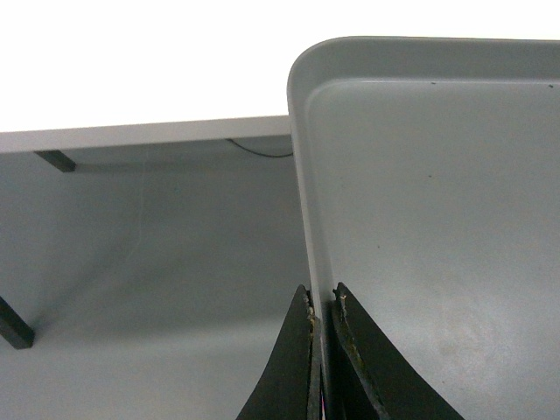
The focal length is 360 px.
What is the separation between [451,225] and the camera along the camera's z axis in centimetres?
11.8

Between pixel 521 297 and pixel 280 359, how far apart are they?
9.0 cm

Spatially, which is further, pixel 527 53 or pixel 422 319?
pixel 527 53

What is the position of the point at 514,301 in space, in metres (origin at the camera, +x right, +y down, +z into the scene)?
(0.073, 0.027, 0.113)

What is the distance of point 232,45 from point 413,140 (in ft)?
0.702

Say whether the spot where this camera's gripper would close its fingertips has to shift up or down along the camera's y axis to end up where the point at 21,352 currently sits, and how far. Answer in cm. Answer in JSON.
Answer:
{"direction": "down", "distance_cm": 30.7}

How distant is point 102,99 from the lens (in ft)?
0.822

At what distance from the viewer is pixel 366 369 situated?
0.227 ft

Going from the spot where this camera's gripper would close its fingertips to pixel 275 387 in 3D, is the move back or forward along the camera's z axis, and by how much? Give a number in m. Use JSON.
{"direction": "back", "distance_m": 0.036}

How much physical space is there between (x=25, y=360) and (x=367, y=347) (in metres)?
1.053

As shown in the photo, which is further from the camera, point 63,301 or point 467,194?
point 63,301

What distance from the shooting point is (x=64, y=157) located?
110.4 centimetres

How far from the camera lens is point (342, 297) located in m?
0.086

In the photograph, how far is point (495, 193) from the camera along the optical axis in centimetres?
12.9

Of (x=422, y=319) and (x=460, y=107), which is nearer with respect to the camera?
(x=422, y=319)

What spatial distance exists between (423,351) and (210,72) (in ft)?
0.819

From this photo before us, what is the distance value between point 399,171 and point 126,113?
0.652ft

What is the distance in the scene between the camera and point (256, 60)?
28.3 centimetres

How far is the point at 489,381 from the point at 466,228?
47 mm

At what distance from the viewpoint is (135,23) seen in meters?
0.305

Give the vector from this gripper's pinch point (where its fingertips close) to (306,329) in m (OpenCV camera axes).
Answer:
(-0.004, 0.002, -0.023)

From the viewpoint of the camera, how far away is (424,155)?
13.5 centimetres

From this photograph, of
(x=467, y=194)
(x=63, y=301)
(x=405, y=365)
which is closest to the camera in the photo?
(x=405, y=365)

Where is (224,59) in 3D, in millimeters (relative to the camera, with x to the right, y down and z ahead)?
(-50, -127, 282)

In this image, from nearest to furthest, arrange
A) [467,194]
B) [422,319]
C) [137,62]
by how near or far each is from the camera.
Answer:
[422,319] < [467,194] < [137,62]

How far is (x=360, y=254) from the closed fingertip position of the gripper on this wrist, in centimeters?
2.2

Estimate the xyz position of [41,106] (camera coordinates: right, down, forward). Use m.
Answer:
(-0.171, -0.077, 0.245)
